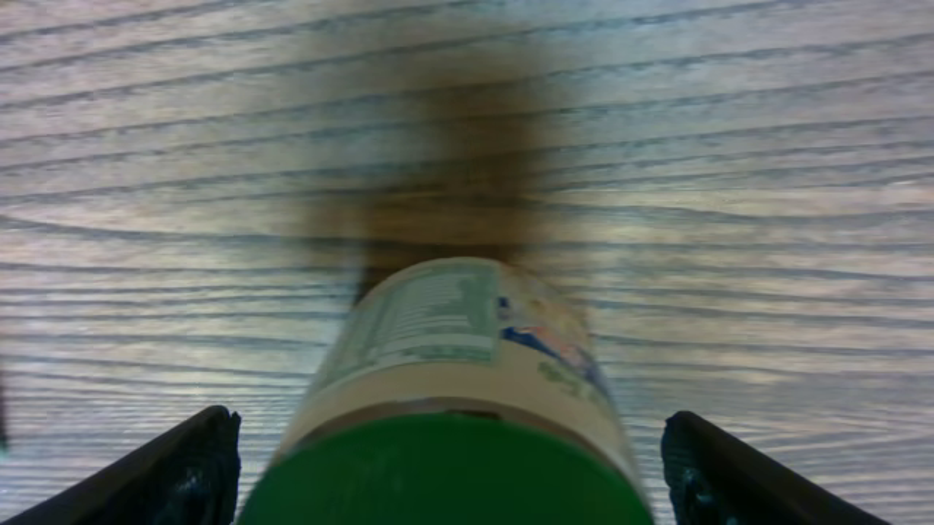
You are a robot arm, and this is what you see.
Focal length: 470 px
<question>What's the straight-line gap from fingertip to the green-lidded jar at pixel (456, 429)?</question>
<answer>39mm.</answer>
